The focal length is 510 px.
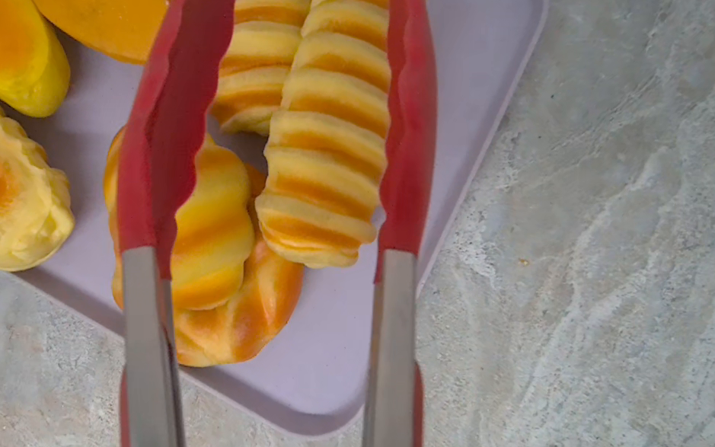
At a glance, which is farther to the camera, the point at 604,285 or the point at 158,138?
the point at 604,285

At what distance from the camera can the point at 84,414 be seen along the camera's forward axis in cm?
26.6

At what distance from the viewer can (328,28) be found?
242 millimetres

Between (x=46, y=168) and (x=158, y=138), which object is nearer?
(x=158, y=138)

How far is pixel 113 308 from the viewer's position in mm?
272

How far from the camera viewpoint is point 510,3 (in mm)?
305

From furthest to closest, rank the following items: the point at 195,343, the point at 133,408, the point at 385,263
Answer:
1. the point at 195,343
2. the point at 385,263
3. the point at 133,408

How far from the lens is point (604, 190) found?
0.296 metres

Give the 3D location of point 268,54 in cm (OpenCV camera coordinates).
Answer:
(-4.7, -7.7, 25.7)

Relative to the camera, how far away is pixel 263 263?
0.833 ft

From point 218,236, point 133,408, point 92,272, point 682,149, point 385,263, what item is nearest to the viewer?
point 133,408

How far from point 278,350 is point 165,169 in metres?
0.185

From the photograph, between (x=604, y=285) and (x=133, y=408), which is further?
(x=604, y=285)

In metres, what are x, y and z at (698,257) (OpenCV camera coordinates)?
(0.168, 0.018, 0.293)

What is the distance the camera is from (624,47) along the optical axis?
307 millimetres

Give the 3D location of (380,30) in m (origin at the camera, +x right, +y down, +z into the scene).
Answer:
(0.007, -0.079, 0.243)

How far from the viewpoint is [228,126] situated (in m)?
0.266

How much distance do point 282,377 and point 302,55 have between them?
0.154 m

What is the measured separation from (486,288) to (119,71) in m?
0.239

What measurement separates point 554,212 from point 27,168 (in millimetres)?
277

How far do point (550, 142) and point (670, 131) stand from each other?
0.058 metres

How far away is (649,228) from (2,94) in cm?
34.7

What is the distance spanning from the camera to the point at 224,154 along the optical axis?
230 millimetres
